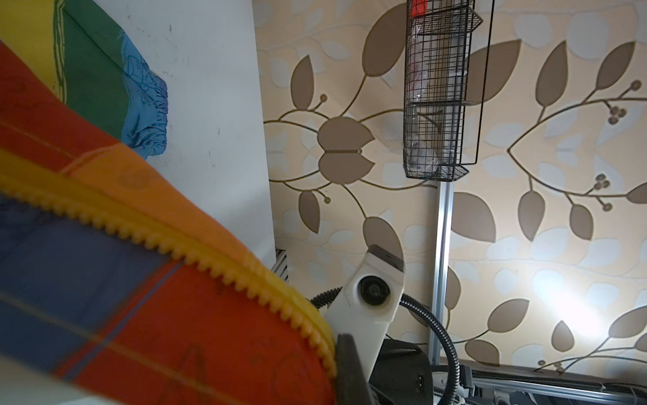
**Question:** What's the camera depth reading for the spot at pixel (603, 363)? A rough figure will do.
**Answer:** The camera is 64 cm from the spot at pixel (603, 363).

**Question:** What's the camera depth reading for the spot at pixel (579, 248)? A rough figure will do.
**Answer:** The camera is 59 cm from the spot at pixel (579, 248).

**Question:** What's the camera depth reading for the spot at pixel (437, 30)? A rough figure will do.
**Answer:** The camera is 50 cm from the spot at pixel (437, 30).

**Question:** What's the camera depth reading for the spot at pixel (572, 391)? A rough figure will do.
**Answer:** The camera is 65 cm from the spot at pixel (572, 391).

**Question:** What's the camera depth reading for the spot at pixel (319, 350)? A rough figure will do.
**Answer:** The camera is 8 cm from the spot at pixel (319, 350).

